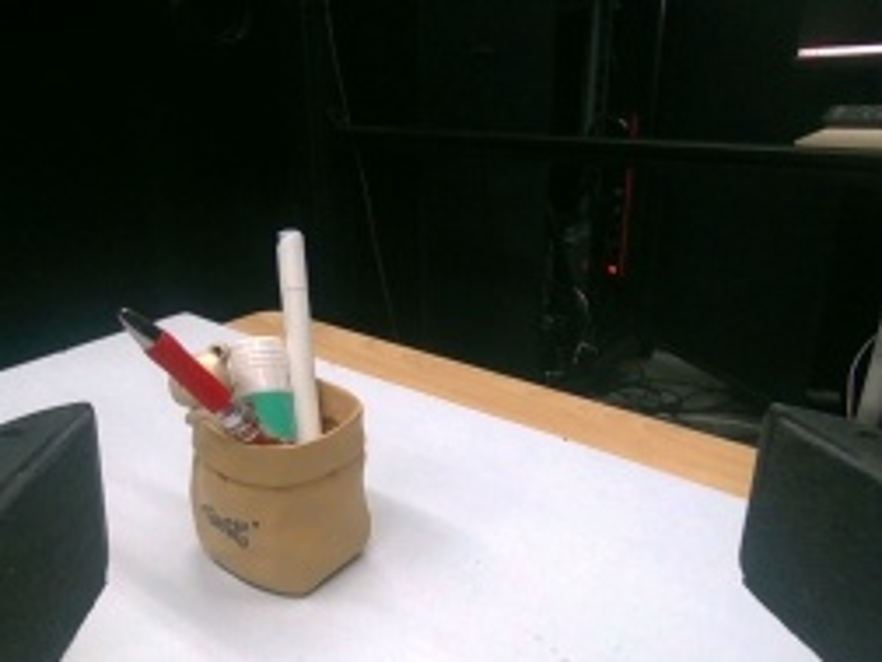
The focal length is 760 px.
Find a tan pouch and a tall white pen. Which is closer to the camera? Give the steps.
Tan pouch: at (281, 506), depth ≈ 31.9 cm
Tall white pen: at (292, 239), depth ≈ 37.0 cm
Comparison: 31.9 < 37.0
Answer: tan pouch
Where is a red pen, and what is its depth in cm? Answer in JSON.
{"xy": [155, 341], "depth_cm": 28.3}
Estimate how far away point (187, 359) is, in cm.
29.2
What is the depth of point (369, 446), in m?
0.468
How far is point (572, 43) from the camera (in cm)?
194.4
